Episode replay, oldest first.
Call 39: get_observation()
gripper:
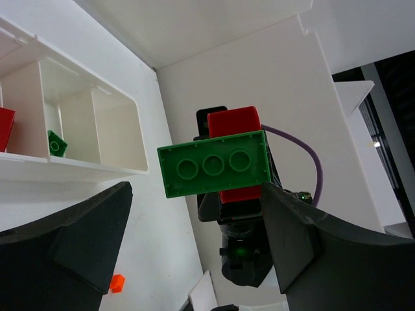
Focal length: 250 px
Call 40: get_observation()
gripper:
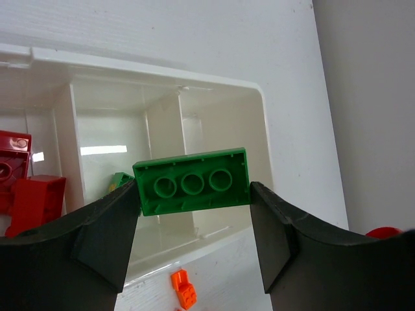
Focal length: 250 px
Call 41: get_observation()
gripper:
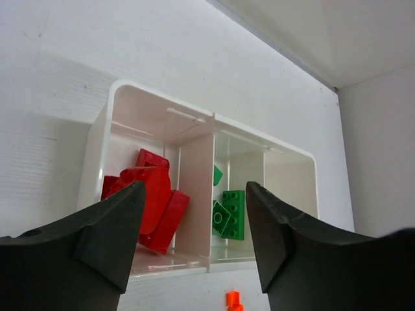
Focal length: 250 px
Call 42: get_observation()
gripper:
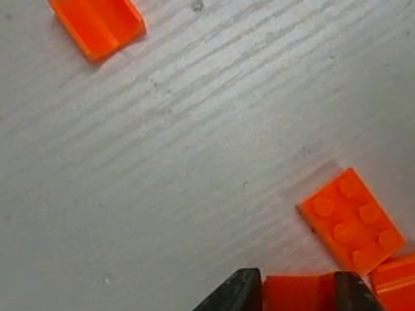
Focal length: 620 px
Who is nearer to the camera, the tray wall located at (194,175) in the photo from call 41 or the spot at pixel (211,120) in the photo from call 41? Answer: spot at pixel (211,120) in the photo from call 41
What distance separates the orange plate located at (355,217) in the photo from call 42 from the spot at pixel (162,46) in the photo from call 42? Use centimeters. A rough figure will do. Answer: 6
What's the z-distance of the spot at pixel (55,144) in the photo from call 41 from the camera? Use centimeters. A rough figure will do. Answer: 23
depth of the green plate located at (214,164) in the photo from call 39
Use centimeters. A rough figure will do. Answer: 15
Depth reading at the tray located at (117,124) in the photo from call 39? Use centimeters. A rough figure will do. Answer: 45
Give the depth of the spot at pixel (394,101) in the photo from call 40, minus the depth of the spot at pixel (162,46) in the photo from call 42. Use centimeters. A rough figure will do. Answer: 36
